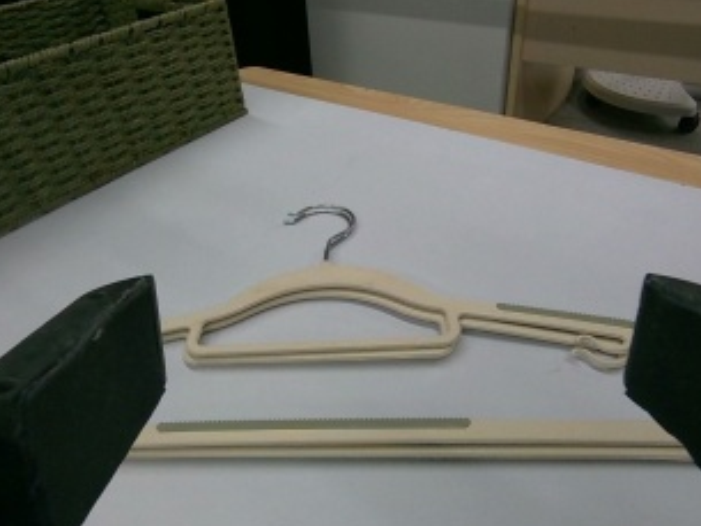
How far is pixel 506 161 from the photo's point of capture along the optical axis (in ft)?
1.396

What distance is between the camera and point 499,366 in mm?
263

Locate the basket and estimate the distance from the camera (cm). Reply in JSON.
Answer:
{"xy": [35, 104], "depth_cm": 39.1}

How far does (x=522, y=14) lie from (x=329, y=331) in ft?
4.613

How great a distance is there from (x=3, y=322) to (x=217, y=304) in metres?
0.143

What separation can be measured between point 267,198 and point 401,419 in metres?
0.237

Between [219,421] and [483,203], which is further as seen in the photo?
[483,203]

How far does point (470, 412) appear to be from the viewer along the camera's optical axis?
244 mm

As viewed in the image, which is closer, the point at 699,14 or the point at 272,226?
the point at 272,226

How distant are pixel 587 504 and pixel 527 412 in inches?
1.84

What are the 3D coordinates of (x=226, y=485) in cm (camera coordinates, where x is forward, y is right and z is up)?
(22.5, -5.6, -10.1)

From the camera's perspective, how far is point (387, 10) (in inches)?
61.10

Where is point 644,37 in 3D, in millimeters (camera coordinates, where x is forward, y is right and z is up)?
(1238, 733, 562)

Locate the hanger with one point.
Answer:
[345,276]

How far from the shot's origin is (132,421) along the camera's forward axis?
0.081 m

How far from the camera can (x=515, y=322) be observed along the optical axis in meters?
0.278

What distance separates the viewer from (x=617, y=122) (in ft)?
5.709

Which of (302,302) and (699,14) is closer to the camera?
(302,302)

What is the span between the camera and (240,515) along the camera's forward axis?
214 mm
